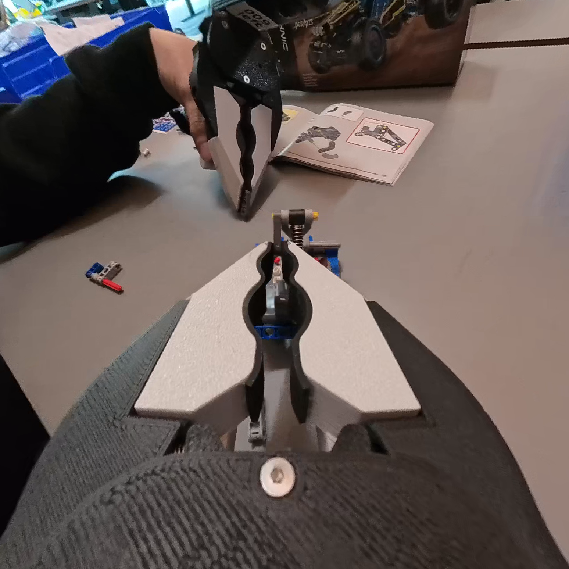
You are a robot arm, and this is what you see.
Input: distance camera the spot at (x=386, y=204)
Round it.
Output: 10 inches.
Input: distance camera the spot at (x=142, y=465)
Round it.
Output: 2 inches.
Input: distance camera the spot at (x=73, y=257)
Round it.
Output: 12 inches.
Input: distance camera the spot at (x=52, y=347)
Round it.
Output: 9 inches.
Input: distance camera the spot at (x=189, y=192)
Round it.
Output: 13 inches.
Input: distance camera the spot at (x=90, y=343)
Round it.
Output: 9 inches.
